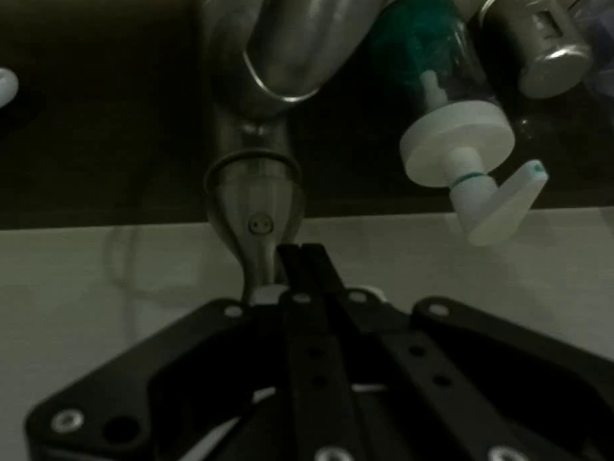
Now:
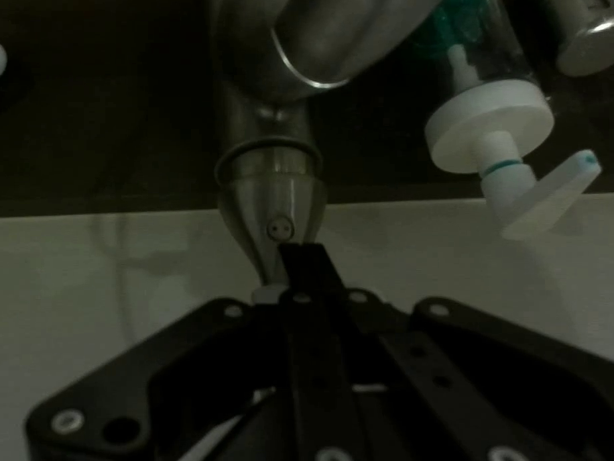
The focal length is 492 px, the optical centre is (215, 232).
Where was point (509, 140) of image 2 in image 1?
[474, 155]
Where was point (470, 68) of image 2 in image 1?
[441, 90]
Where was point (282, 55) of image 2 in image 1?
[253, 74]
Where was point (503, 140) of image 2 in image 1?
[469, 155]
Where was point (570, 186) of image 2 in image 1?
[523, 193]
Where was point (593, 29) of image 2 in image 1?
[549, 56]
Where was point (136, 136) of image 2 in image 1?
[136, 155]
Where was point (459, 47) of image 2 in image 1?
[431, 72]
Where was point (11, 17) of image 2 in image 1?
[23, 47]
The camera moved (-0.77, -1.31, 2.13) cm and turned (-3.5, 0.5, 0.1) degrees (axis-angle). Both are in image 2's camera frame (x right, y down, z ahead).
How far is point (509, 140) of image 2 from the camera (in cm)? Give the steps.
Same point in image 1: (474, 155)
Lens distortion: small
With the camera's turn undone = (474, 155) rotated by (3.5, -0.5, -0.1) degrees = (471, 124)
Disparity in x = 471 - 509 = -38 px
Pixels from centre = 471 - 215 = 256 px
Depth = (focal length × move right - pixels from centre × move ahead) / disparity = (492 × (-0.77) - 256 × 2.13) / (-38) = (-378.84 - 545.28) / (-38) = -924.12 / (-38) = 24.3 cm
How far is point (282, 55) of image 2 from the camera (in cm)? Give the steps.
Same point in image 1: (253, 74)
Lens distortion: small
With the camera's turn undone = (253, 74) rotated by (3.5, -0.5, -0.1) degrees = (249, 40)
Disparity in x = 249 - 282 = -33 px
Pixels from centre = 249 - 215 = 34 px
Depth = (focal length × move right - pixels from centre × move ahead) / disparity = (492 × (-0.77) - 34 × 2.13) / (-33) = (-378.84 - 72.42) / (-33) = -451.26 / (-33) = 13.7 cm
